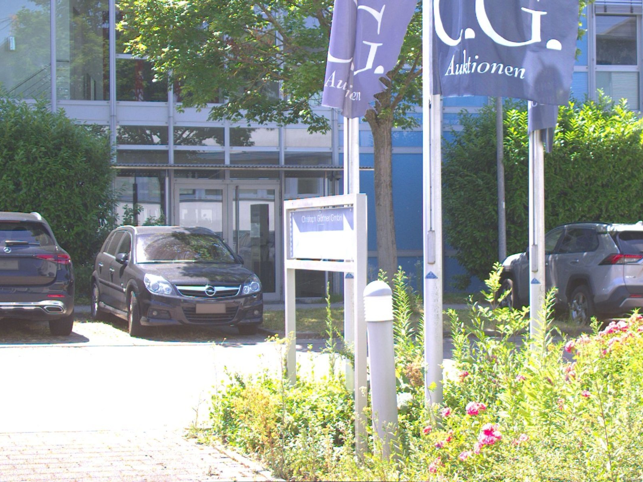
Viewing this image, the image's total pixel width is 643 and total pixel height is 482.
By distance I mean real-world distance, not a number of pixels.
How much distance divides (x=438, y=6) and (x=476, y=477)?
3280 millimetres

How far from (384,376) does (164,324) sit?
33.8 ft

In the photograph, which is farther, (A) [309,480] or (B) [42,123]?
(B) [42,123]

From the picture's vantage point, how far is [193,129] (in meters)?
29.8

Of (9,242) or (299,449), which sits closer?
(299,449)

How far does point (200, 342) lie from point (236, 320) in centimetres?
66

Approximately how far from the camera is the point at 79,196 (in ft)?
77.6

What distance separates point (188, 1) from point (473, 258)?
9644 millimetres

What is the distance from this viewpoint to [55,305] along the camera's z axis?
1742cm

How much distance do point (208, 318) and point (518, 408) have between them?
11103 mm

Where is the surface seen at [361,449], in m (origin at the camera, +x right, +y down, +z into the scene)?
(0.22, 1.15, 7.65)

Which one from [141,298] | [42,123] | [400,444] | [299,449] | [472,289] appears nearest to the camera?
[400,444]

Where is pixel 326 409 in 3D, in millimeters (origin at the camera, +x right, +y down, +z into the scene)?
(32, 1095, 9036)

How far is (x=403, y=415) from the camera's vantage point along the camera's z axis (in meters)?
7.82

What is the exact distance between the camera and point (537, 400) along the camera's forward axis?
21.6 ft

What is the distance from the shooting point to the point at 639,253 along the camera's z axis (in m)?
20.1

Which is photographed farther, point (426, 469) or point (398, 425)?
point (398, 425)

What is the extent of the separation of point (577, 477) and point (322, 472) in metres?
2.97

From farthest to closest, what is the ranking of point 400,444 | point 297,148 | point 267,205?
point 267,205
point 297,148
point 400,444

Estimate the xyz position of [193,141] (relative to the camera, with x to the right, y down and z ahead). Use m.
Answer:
(-2.87, -2.22, 30.85)

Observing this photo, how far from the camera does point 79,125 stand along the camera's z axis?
2400 centimetres

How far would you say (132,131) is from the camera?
97.8ft

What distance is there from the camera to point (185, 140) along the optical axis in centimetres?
2856
